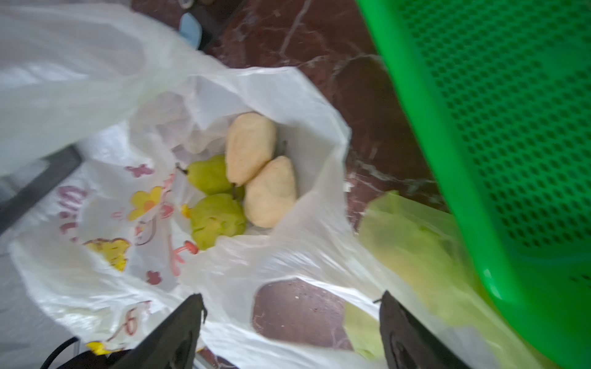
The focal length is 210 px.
If this photo were printed on thin paper, held up to a light and viewed from the back, on which side would the green basket located at 489,63 be: right or left?

left

Suppose someone pokes the green basket located at 489,63 so it slides left in the picture; does it go toward the centre or away from the centre of the frame?

toward the centre

